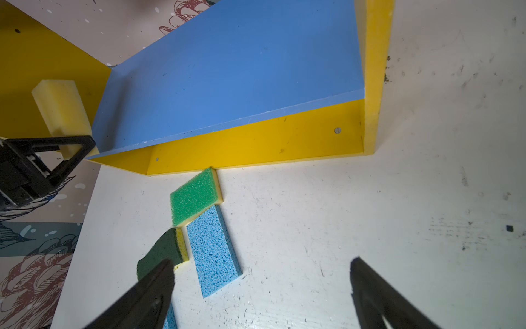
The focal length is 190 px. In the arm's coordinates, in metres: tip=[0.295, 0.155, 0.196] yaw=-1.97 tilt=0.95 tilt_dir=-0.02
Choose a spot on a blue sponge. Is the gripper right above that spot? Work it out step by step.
Blue sponge: pixel (212, 250)
Where the gripper would land: (324, 251)
Gap right in the picture ≈ -0.181 m
Gap up in the picture ≈ 0.001 m
Picture right, in the arm's axes = (cos(yaw), sin(yaw)) = (cos(-1.97), sin(-1.97)) = (-0.389, -0.921)
Picture up, in the arm's axes = (-sin(yaw), cos(yaw)) = (0.921, -0.389)
Move = gap right × picture right + gap up × picture up = -0.181 × (-0.389, -0.921) + 0.001 × (0.921, -0.389) = (0.071, 0.166) m
Goal = tip + move = (0.295, 0.155) + (0.071, 0.166) = (0.366, 0.321) m
Distance to move = √(0.071² + 0.166²) = 0.181 m
Lined up (within 0.02 m)? 0.181 ≥ 0.02, so no
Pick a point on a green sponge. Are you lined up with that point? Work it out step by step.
Green sponge: pixel (198, 194)
Where the gripper would land: (324, 251)
Gap right in the picture ≈ -0.219 m
Gap up in the picture ≈ 0.093 m
Picture right, in the arm's axes = (cos(yaw), sin(yaw)) = (cos(-1.97), sin(-1.97)) = (-0.389, -0.921)
Picture up, in the arm's axes = (-sin(yaw), cos(yaw)) = (0.921, -0.389)
Move = gap right × picture right + gap up × picture up = -0.219 × (-0.389, -0.921) + 0.093 × (0.921, -0.389) = (0.171, 0.166) m
Goal = tip + move = (0.295, 0.155) + (0.171, 0.166) = (0.466, 0.321) m
Distance to move = √(0.171² + 0.166²) = 0.238 m
Lined up (within 0.02 m)? 0.238 ≥ 0.02, so no
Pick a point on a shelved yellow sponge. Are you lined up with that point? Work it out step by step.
Shelved yellow sponge: pixel (55, 94)
Where the gripper would land: (324, 251)
Gap right in the picture ≈ -0.299 m
Gap up in the picture ≈ 0.193 m
Picture right, in the arm's axes = (cos(yaw), sin(yaw)) = (cos(-1.97), sin(-1.97)) = (-0.389, -0.921)
Picture up, in the arm's axes = (-sin(yaw), cos(yaw)) = (0.921, -0.389)
Move = gap right × picture right + gap up × picture up = -0.299 × (-0.389, -0.921) + 0.193 × (0.921, -0.389) = (0.294, 0.200) m
Goal = tip + move = (0.295, 0.155) + (0.294, 0.200) = (0.589, 0.355) m
Distance to move = √(0.294² + 0.200²) = 0.356 m
Lined up (within 0.02 m)? 0.356 ≥ 0.02, so no
